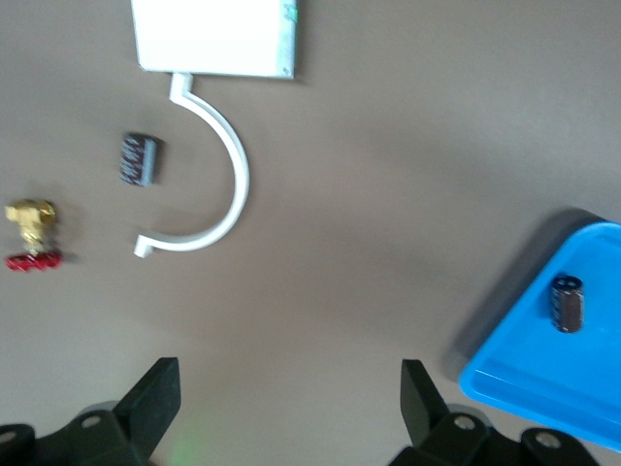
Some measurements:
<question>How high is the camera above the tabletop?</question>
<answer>The lens's height over the tabletop is 380 mm.</answer>
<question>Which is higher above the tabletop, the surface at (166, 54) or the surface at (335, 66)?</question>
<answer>The one that's higher is the surface at (166, 54).</answer>
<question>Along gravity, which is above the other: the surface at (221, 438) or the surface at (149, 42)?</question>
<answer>The one that's higher is the surface at (149, 42).</answer>
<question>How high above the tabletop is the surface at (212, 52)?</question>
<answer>Measured up from the tabletop, the surface at (212, 52) is at 39 mm.</answer>
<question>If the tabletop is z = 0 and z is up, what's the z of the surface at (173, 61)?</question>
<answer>Measured up from the tabletop, the surface at (173, 61) is at 39 mm.</answer>
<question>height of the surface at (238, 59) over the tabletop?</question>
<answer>The surface at (238, 59) is 39 mm above the tabletop.</answer>
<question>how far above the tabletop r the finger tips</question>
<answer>To bring its tips level with the tabletop, the hand must descend 258 mm.</answer>
